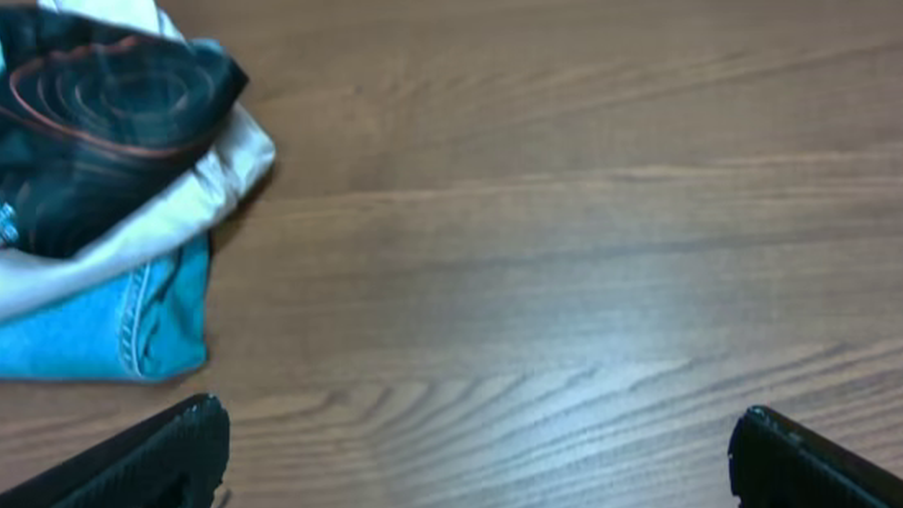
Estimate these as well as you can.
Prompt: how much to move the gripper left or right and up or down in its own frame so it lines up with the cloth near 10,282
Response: Left by 30.1 cm, down by 10.1 cm

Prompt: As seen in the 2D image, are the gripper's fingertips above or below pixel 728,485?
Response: Above

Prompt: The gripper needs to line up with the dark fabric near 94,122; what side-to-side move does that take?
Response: Left by 24.3 cm

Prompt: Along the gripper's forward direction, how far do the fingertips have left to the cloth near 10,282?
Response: 21.7 cm

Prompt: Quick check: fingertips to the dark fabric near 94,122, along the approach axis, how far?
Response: 25.6 cm

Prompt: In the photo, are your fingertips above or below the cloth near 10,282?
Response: Below

